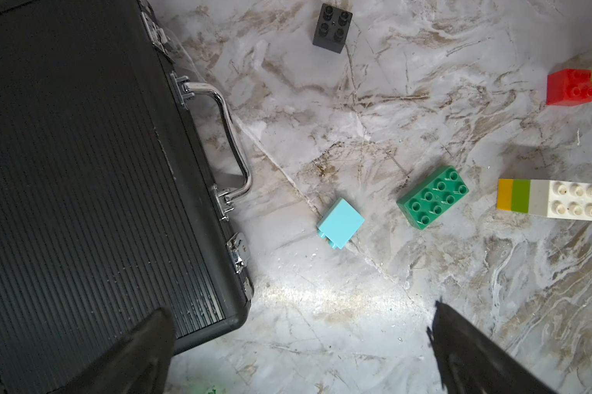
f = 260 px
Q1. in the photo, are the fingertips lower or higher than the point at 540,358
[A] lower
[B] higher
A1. [B]

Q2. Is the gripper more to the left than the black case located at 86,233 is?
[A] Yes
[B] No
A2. [B]

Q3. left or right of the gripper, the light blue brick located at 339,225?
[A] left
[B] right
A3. [B]

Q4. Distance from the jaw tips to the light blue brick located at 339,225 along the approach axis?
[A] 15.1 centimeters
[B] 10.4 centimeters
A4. [A]

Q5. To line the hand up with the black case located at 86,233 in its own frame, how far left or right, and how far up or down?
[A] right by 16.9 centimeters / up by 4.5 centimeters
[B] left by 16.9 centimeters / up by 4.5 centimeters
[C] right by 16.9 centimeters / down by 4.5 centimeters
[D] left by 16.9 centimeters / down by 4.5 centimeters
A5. [D]

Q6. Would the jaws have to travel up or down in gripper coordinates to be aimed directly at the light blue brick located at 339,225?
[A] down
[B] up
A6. [A]

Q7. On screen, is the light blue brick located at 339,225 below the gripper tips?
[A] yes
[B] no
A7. [B]

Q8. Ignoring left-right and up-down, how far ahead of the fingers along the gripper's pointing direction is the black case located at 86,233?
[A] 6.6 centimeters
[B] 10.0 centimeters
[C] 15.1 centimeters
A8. [B]

